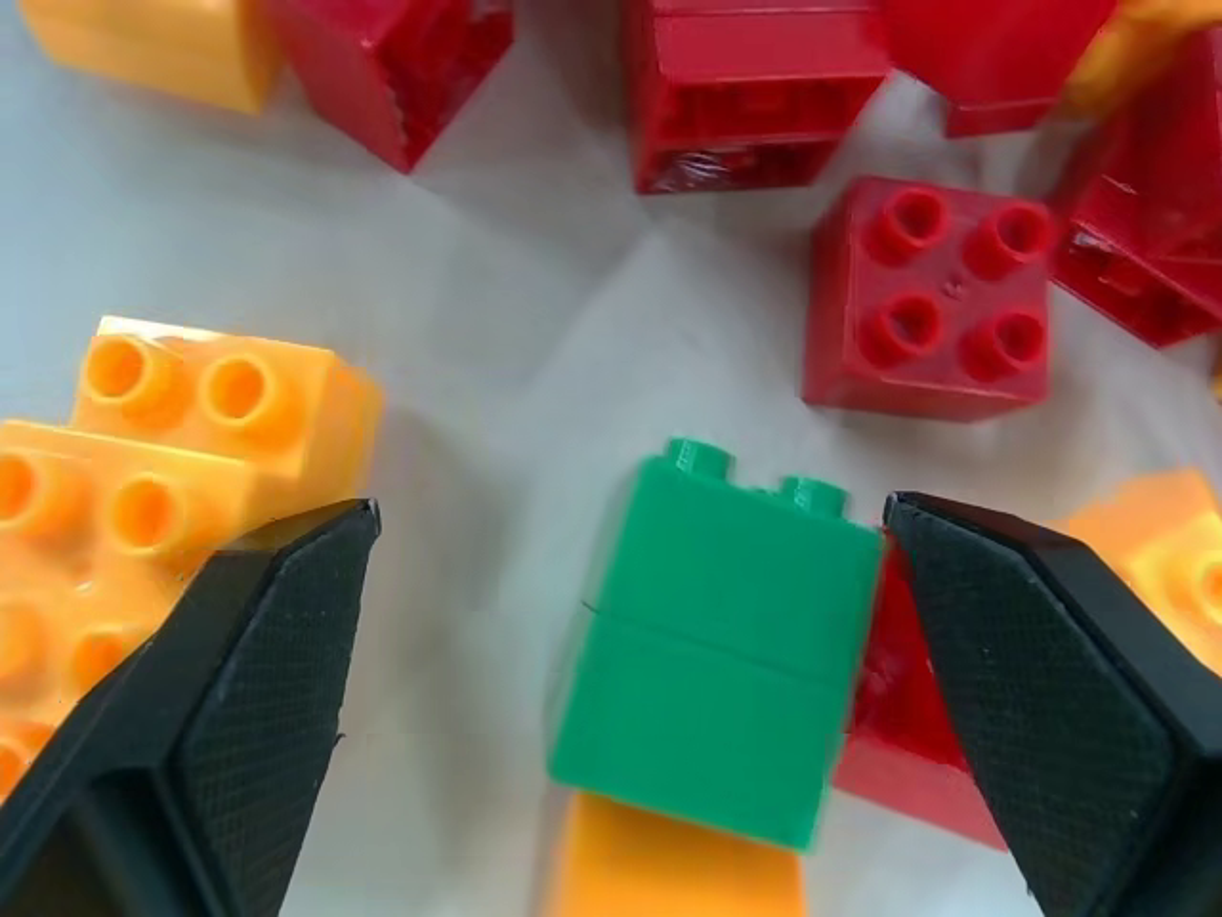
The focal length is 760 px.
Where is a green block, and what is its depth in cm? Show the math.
Position in the image: (701, 698)
Edges: (668, 813), (766, 491)
Apparent size = sqrt((766 - 668)^2 + (813 - 491)^2) = 337 px
Real size: about 3.9 cm
Depth = focal length * real size / apparent size = 760 * 3.9 / 337 = 8.8 cm
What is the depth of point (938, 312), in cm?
9.9
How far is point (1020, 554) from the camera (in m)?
0.075
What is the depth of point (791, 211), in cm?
12.1
